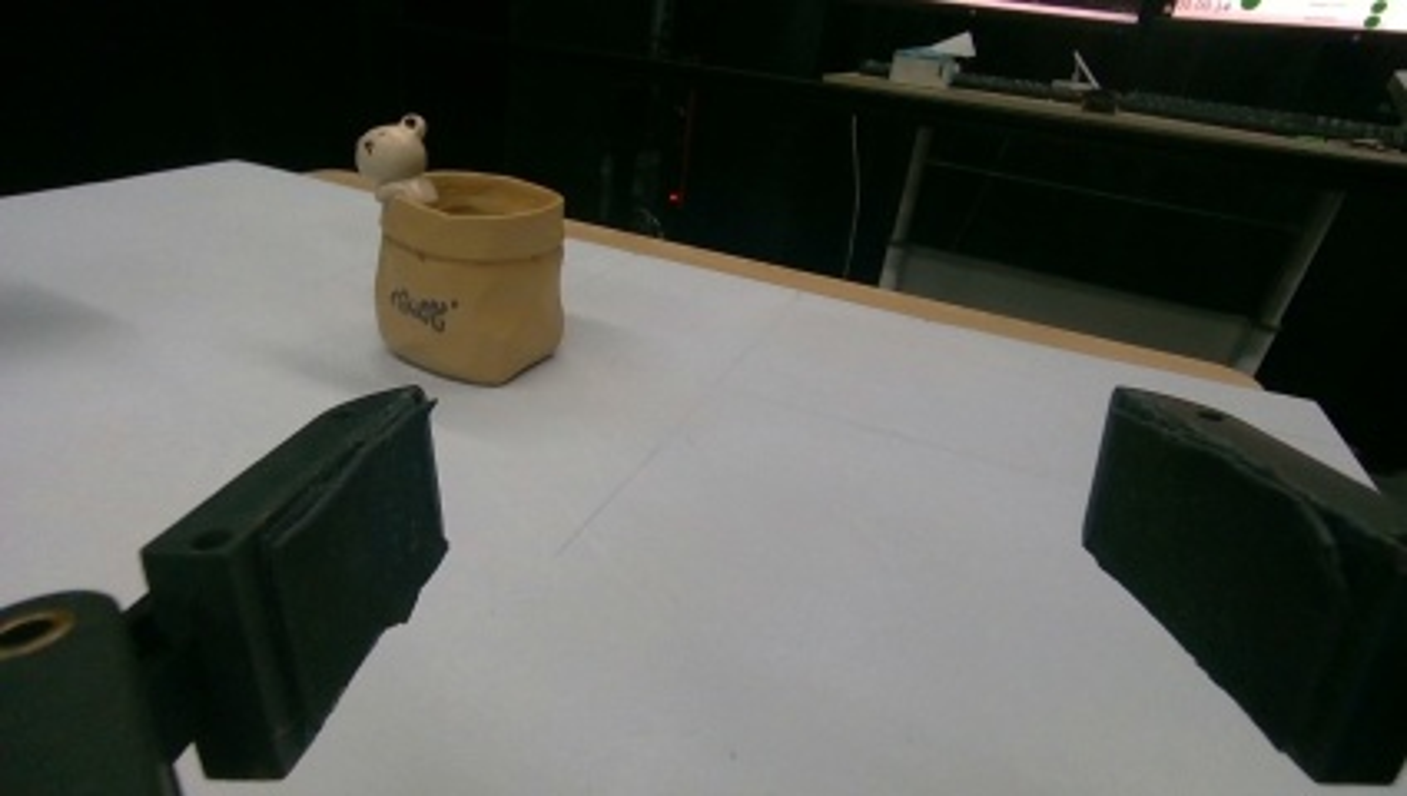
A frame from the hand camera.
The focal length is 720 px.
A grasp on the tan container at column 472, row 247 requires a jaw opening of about 79 millimeters.
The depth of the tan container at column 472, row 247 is 290 millimeters.
